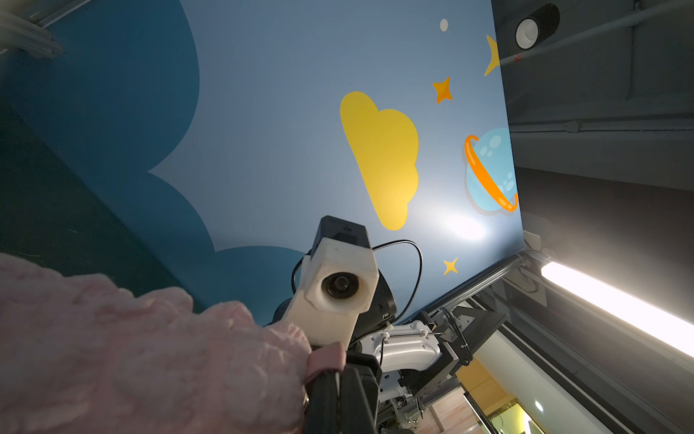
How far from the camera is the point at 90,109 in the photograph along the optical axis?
43.9 cm

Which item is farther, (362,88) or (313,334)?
(362,88)

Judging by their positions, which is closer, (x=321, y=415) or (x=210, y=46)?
(x=321, y=415)

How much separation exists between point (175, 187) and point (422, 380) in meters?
0.611

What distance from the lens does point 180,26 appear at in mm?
433

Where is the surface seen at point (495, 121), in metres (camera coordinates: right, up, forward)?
(0.407, 0.284, 0.646)

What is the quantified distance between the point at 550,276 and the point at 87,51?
3.747 ft

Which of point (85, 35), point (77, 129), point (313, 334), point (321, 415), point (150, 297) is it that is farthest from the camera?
point (77, 129)

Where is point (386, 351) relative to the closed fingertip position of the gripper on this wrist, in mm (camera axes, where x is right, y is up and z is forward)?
(68, -115, 276)

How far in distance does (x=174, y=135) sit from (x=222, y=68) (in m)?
0.157

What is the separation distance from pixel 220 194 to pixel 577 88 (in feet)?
8.307

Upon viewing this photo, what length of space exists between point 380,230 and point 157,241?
1.780 feet

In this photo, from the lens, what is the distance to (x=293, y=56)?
49.1 centimetres

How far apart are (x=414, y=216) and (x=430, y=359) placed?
14.40 inches

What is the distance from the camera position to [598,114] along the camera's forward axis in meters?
1.730

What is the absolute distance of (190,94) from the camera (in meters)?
0.470

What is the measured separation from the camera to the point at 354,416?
7.0cm

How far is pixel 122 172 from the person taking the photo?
48.6cm

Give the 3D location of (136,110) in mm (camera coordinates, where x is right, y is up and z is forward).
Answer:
(-387, 222, 458)

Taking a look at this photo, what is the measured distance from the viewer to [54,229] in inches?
13.84

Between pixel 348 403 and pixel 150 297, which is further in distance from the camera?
pixel 150 297

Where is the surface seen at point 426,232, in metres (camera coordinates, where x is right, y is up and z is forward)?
(0.245, 0.009, 0.706)

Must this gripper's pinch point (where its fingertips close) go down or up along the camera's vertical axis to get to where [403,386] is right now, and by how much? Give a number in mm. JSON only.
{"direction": "down", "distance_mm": 204}

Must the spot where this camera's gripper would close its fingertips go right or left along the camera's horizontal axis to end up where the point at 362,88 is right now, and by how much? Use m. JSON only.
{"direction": "right", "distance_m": 0.044}

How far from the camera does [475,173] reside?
26.76 inches

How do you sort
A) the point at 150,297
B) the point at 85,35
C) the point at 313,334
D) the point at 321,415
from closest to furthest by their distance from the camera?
the point at 321,415 → the point at 150,297 → the point at 313,334 → the point at 85,35

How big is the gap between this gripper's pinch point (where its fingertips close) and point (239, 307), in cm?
5.9
